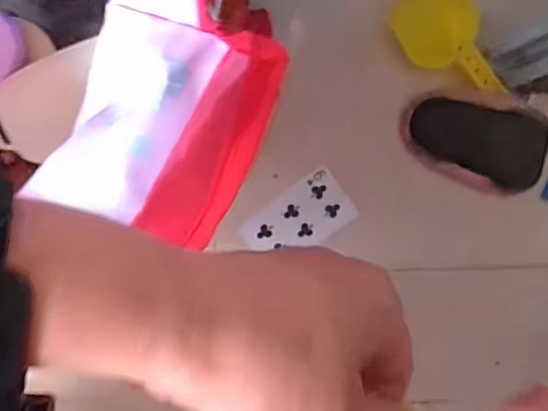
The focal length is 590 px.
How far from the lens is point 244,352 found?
0.168 meters

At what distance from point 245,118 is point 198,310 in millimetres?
96

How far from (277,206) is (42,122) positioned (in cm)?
21.6

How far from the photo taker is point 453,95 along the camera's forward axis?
19.95 inches

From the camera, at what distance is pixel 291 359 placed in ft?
0.574

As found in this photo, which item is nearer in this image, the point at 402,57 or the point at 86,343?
the point at 86,343

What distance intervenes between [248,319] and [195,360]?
0.019m

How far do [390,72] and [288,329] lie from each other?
389 mm

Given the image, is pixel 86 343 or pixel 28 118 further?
pixel 28 118

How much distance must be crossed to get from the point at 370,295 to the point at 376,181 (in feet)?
1.139

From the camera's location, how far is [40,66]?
0.370 m

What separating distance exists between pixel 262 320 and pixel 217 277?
1.8 centimetres

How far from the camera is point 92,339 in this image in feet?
0.481

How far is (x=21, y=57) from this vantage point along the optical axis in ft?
1.232

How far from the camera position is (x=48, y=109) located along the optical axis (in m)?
0.376

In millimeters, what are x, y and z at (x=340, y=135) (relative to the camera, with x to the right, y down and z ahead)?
(57, -63, 539)

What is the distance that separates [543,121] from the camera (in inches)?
20.46

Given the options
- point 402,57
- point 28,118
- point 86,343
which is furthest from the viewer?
point 402,57

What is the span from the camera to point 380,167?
53.9 cm

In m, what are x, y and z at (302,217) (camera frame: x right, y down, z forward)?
(0.022, 0.010, 0.520)

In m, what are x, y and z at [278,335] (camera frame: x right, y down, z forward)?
(0.000, 0.038, 0.173)

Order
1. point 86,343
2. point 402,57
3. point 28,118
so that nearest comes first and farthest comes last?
1. point 86,343
2. point 28,118
3. point 402,57

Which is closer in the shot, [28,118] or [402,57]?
[28,118]
